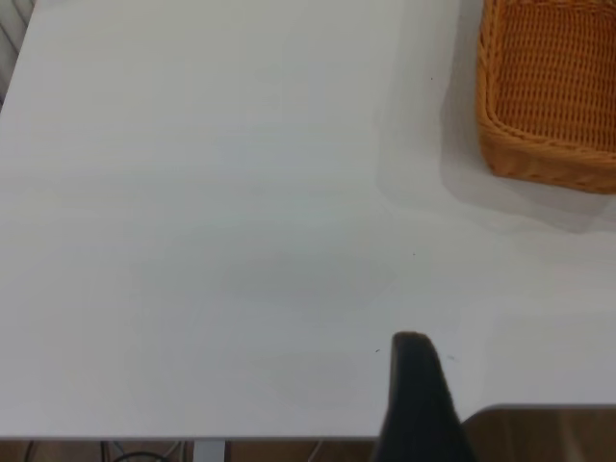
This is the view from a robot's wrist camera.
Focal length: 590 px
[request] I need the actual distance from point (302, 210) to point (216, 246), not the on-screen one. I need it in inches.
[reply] Around 3.3 inches.
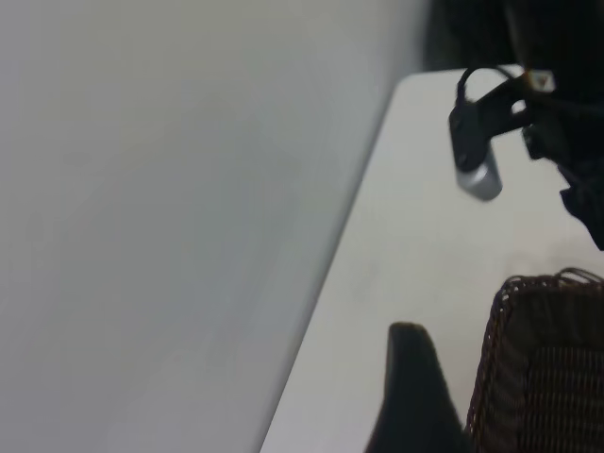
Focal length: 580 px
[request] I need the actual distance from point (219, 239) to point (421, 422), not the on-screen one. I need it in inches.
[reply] Around 23.0 inches.
